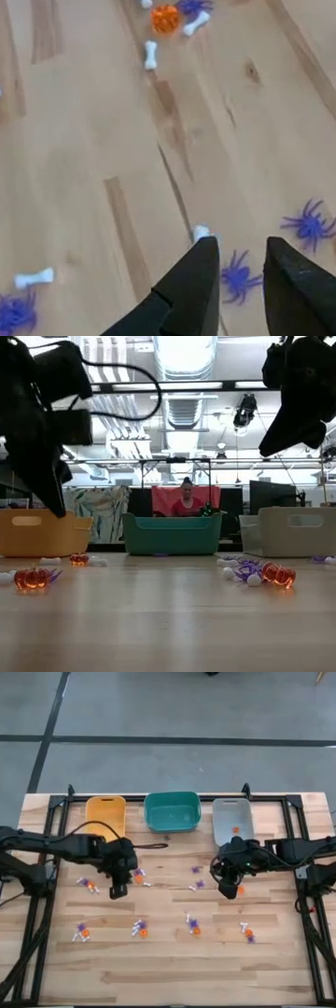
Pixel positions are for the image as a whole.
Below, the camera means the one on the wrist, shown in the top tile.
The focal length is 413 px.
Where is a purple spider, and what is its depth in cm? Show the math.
Position in the image: (240, 278)
Edge pixels: (242, 254), (242, 303)
Apparent size = 303 - 254 = 49 px
Real size ≈ 2.9 cm
Distance = focal length × real size / apparent size = 413 × 2.9 / 49 = 24.4 cm
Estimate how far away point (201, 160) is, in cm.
28.2
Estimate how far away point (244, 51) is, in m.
0.313
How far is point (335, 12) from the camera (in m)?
0.317
